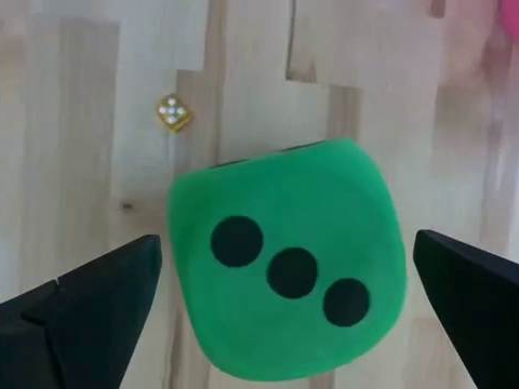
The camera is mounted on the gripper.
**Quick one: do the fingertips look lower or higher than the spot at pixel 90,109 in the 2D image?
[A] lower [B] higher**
[A]

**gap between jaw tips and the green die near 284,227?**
0.9 cm.

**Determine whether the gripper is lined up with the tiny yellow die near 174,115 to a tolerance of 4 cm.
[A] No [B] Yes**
[A]

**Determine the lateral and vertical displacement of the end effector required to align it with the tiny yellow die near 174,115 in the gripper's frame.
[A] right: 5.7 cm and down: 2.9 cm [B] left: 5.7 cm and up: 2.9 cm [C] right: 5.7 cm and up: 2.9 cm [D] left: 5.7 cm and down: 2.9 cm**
[B]

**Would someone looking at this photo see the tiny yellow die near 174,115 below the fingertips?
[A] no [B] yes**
[A]

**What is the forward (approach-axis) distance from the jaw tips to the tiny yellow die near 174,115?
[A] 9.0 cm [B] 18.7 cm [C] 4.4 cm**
[A]

